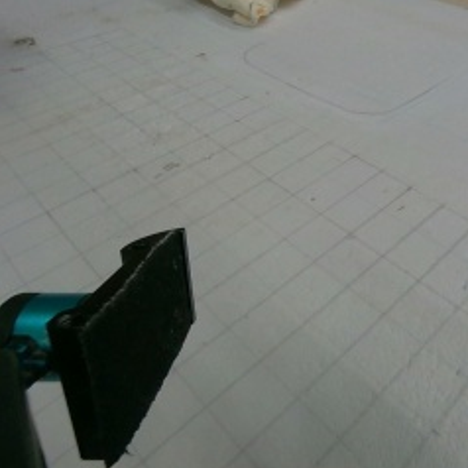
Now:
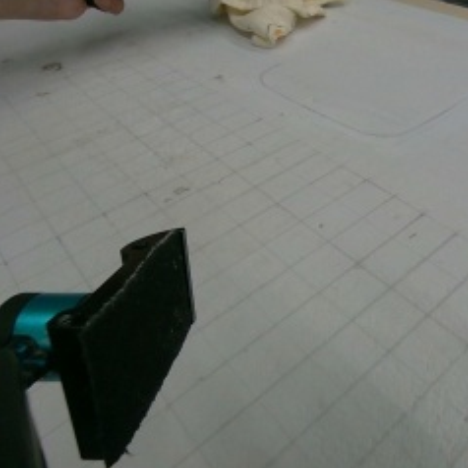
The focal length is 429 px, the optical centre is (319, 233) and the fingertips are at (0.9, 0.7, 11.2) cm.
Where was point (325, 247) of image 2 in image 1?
[318, 219]
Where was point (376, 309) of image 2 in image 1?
[369, 276]
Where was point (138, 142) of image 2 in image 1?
[123, 119]
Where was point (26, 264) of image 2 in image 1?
[17, 239]
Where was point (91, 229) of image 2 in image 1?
[81, 204]
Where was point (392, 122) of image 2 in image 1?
[377, 101]
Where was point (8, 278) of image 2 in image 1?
out of view
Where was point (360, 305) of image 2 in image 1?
[354, 273]
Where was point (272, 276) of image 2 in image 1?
[268, 246]
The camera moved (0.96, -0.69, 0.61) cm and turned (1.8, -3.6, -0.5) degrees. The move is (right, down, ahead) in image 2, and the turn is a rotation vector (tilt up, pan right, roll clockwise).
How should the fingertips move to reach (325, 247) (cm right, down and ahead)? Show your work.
Match in image 1: (318, 219)
Lens distortion: small
Corrected for the turn = (318, 219) rotated by (-1.8, 3.6, 0.5) degrees = (345, 233)
Parallax in x = 345 − 325 = 20 px
Pixels from centre = 345 − 319 = 26 px
Depth = (focal length × move right − pixels from centre × move ahead) / parallax = (429 × 0.96 − 26 × 0.61) / 20 = (411.84 − 15.86) / 20 = 395.98 / 20 = 19.8 cm
Right of the camera = (x − centre x) × depth / focal length = (325 − 319) × 19.8 / 429 = 0.3 cm
Down from the camera = (y − centre y) × depth / focal length = (247 − 233) × 19.8 / 429 = 0.6 cm
Offset = (right, down, depth) − fingertips = (0.3, 0.6, 19.8) − (0.9, 0.7, 11.2) = (-0.6, -0.1, 8.6) cm
Between the fingers? no
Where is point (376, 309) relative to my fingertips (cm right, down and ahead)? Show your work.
Match in image 1: (369, 276)
Lens distortion: small
Corrected for the turn = (369, 276) rotated by (-1.8, 3.6, 0.5) degrees = (396, 291)
Parallax in x = 396 − 376 = 20 px
Pixels from centre = 396 − 319 = 77 px
Depth = (focal length × move right − pixels from centre × move ahead) / parallax = (429 × 0.96 − 77 × 0.61) / 20 = (411.84 − 46.97) / 20 = 364.87 / 20 = 18.2 cm
Right of the camera = (x − centre x) × depth / focal length = (376 − 319) × 18.2 / 429 = 2.4 cm
Down from the camera = (y − centre y) × depth / focal length = (309 − 233) × 18.2 / 429 = 3.2 cm
Offset = (right, down, depth) − fingertips = (2.4, 3.2, 18.2) − (0.9, 0.7, 11.2) = (1.5, 2.5, 7.0) cm
Between the fingers? no
